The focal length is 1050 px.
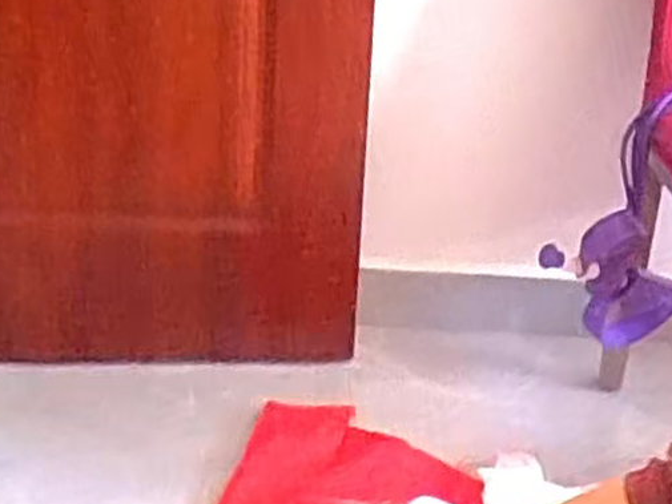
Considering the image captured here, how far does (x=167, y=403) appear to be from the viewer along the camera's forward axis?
132.4 cm

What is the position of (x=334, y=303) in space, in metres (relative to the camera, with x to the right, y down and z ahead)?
(0.000, 0.088, 1.805)

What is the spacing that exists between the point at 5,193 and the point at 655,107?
798 mm

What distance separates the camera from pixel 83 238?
4.661 ft

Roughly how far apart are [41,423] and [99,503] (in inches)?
6.26

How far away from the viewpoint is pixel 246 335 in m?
1.706

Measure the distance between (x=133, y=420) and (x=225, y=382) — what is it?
0.140 metres

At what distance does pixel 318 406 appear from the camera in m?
1.339

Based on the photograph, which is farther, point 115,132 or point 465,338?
point 465,338

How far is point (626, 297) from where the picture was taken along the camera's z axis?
1286mm

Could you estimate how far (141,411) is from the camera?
130.4cm

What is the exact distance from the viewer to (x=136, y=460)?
1.241 m

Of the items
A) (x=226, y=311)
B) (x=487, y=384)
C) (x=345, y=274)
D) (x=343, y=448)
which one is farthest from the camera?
(x=345, y=274)

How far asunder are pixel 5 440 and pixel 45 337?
0.319 meters

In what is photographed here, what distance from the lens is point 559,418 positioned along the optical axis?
1.347 metres

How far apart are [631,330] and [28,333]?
2.767 ft

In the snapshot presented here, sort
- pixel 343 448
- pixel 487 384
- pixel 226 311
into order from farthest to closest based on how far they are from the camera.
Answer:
pixel 226 311 → pixel 487 384 → pixel 343 448

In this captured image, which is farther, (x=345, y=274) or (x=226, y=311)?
(x=345, y=274)

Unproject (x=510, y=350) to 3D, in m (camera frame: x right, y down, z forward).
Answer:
(0.253, 0.143, 1.511)

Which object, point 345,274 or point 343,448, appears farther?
point 345,274

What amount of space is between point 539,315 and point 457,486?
0.440 m

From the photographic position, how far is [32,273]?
1466 mm

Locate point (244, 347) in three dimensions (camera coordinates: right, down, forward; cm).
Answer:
(-14.5, 15.3, 173.2)
